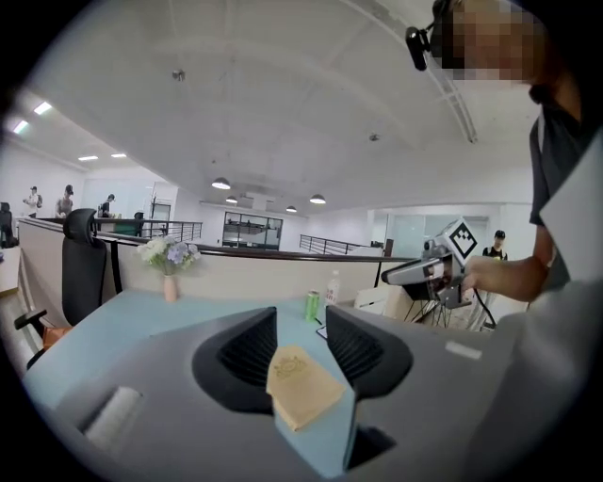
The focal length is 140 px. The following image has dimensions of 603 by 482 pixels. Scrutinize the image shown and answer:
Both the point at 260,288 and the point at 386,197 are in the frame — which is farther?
the point at 386,197

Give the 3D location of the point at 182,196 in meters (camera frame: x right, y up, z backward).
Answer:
(-4.390, 1.548, -4.094)

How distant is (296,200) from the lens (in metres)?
6.975

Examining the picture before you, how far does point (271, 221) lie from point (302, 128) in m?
5.023

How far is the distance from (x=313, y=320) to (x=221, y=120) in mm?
3941

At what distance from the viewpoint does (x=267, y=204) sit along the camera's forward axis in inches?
276.14

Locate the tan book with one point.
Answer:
(302, 386)

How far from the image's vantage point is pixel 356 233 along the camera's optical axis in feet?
16.301

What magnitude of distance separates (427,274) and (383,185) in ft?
13.240

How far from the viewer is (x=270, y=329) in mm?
87

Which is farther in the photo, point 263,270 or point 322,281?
point 322,281

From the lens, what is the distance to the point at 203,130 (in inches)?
97.91

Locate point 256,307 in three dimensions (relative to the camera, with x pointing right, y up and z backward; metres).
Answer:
(-0.238, -0.348, -0.659)

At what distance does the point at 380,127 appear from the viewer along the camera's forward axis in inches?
91.67

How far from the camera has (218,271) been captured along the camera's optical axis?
643 mm

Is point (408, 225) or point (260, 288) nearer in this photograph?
point (260, 288)

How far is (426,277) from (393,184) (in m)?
3.918

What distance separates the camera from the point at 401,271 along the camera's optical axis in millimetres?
220
